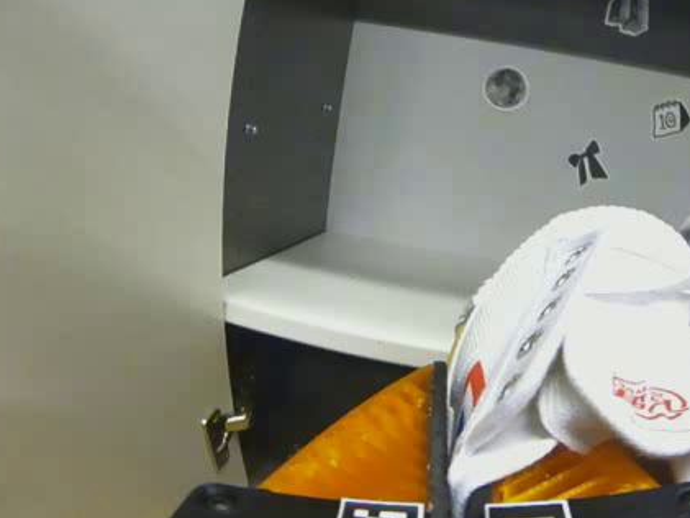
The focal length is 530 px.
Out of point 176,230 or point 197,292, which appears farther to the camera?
point 197,292

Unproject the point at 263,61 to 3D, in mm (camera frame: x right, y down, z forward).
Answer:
(-54, -130, 293)

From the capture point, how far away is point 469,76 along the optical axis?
0.454 m

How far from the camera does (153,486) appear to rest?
9.75 inches

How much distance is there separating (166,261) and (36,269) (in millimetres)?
82

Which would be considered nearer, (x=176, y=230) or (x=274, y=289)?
(x=176, y=230)

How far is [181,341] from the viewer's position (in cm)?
26.4

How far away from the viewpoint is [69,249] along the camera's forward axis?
0.559 feet

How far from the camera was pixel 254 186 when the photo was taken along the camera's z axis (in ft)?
1.137

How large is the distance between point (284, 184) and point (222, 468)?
0.811ft

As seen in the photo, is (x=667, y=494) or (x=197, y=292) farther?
(x=197, y=292)

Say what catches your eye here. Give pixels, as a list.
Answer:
- white shoe [610, 343]

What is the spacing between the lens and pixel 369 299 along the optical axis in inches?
13.85

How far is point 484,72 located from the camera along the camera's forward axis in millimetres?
449

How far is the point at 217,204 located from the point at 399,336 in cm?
12.4

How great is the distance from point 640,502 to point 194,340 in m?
0.243

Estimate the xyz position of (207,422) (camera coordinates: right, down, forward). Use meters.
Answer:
(-0.088, 0.116, 0.304)

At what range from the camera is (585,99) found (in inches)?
16.99
